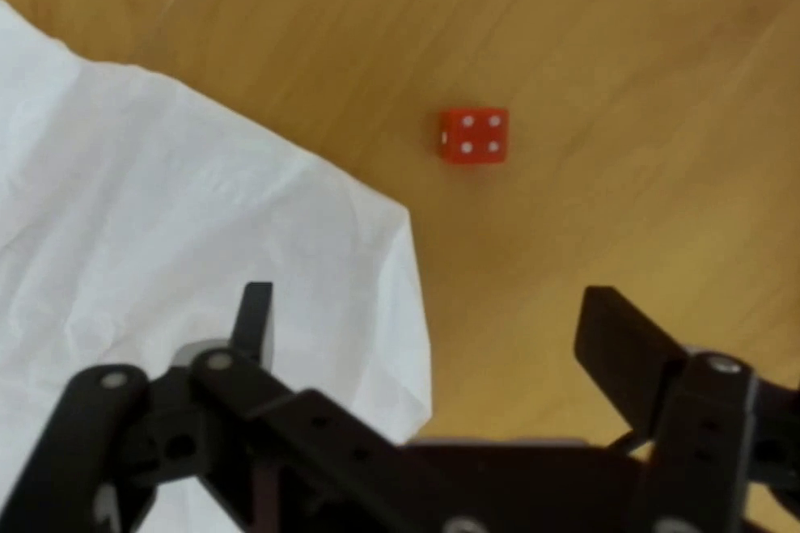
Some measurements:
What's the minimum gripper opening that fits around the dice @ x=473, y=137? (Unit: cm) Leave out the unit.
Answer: 1.8
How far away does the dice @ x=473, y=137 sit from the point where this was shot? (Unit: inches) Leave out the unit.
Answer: 6.5
